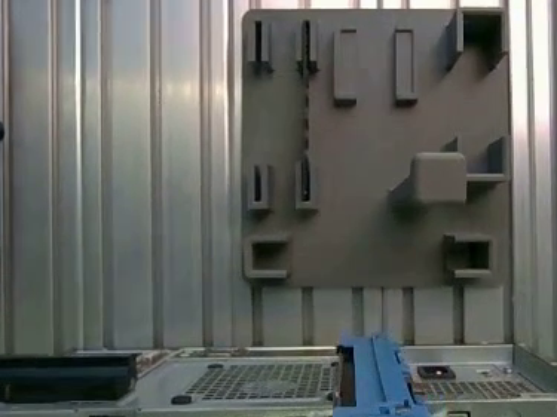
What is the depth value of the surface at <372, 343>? Estimated at 23.2 centimetres.
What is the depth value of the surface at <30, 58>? Estimated at 49.5 centimetres.
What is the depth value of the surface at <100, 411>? Estimated at 29.9 centimetres.
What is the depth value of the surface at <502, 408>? Estimated at 27.9 centimetres.
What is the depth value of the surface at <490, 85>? Estimated at 44.9 centimetres.
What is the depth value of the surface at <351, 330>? Estimated at 45.3 centimetres.
